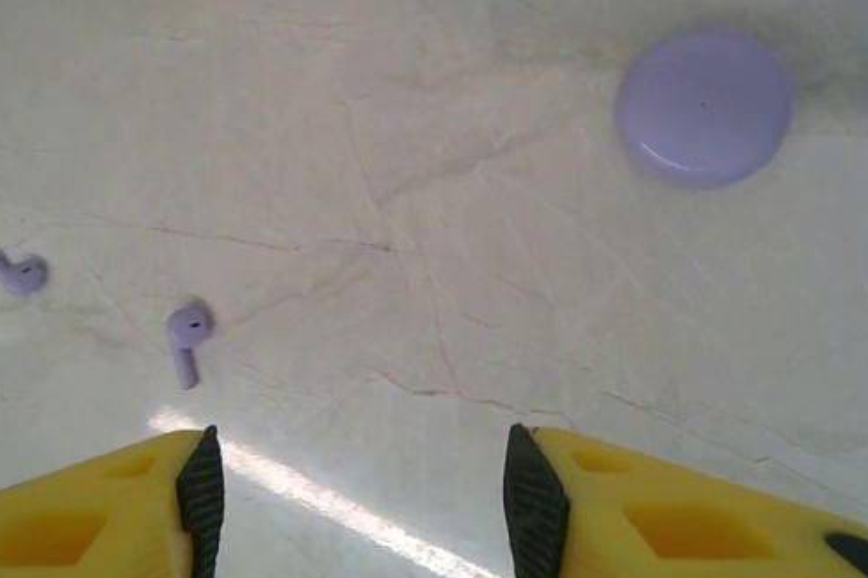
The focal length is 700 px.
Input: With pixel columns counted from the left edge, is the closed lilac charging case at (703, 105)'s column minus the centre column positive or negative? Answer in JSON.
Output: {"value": "positive"}
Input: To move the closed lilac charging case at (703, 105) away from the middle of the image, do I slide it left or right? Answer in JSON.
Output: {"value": "right"}
